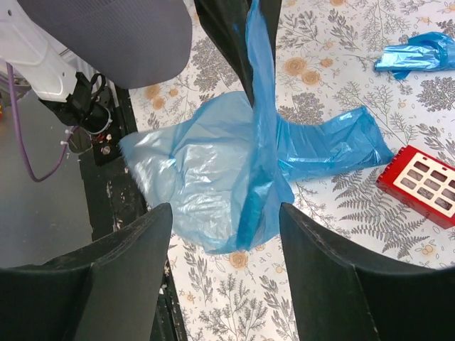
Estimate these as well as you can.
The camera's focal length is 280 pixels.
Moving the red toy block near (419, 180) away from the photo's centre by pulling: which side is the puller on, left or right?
Right
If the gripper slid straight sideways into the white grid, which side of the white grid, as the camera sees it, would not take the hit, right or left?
Right
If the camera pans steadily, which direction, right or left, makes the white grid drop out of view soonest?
Left
